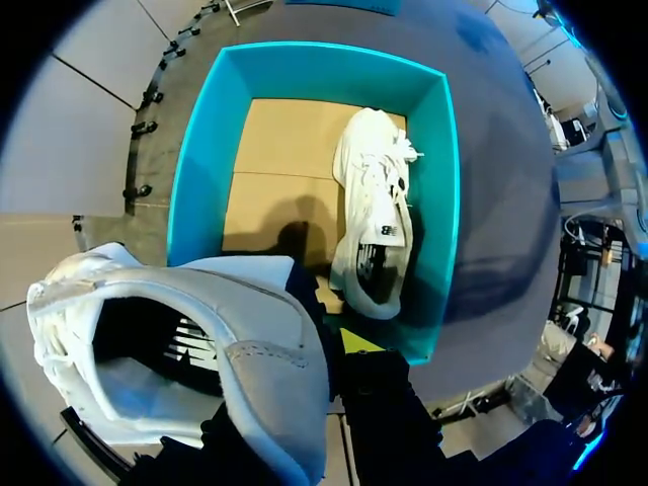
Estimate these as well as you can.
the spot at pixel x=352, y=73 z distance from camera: 22.2 cm
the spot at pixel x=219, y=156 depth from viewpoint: 25.2 cm
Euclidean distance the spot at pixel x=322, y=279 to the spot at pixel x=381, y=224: 14.4 cm
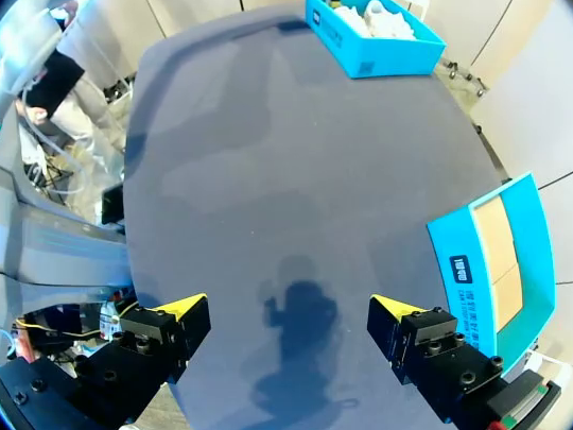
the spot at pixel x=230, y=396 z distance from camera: 33.8 cm
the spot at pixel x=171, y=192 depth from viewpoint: 44.5 cm
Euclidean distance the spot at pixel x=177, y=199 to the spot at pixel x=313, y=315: 36.3 cm
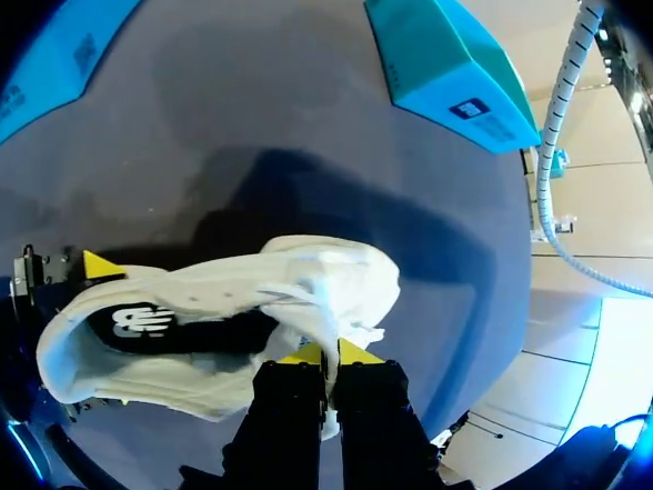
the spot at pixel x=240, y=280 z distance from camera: 11.5 cm
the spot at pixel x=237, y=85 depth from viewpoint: 18.9 cm
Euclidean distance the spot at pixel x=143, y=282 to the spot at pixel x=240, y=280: 6.1 cm
